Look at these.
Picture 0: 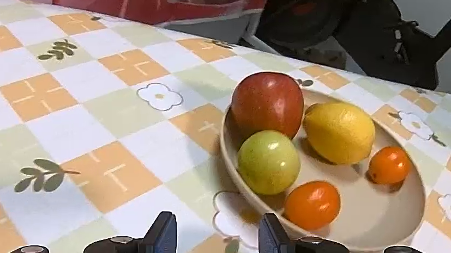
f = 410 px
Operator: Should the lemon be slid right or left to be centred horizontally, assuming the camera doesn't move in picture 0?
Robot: Left.
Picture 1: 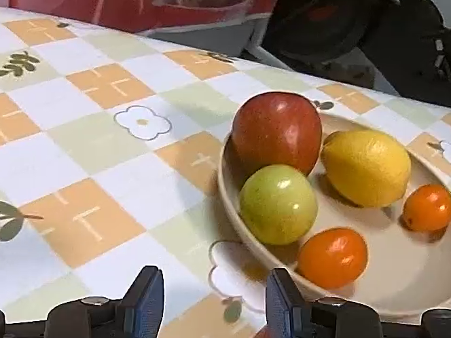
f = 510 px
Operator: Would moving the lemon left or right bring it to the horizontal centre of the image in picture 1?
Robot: Left.
